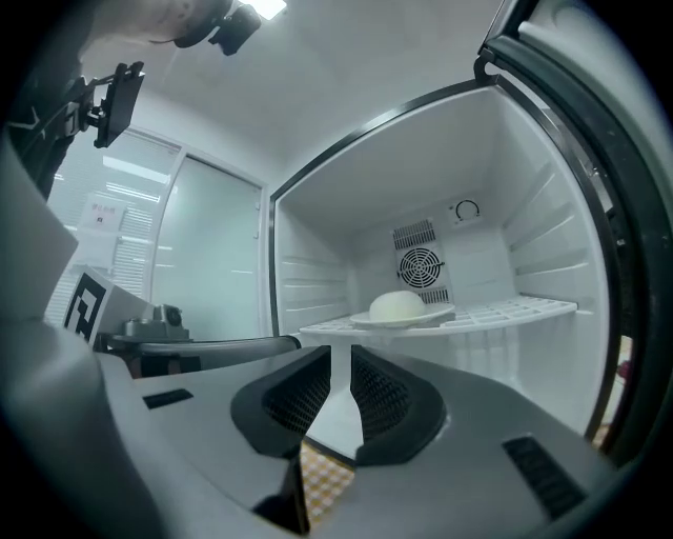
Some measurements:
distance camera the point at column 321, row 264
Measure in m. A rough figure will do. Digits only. 0.33
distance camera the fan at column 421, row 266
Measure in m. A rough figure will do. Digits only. 0.30
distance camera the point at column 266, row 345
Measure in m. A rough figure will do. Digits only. 0.09
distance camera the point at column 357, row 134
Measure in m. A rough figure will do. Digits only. 0.17
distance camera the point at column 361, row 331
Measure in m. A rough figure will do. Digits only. 0.19
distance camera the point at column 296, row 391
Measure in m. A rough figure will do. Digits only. 0.07
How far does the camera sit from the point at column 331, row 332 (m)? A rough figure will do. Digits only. 0.21
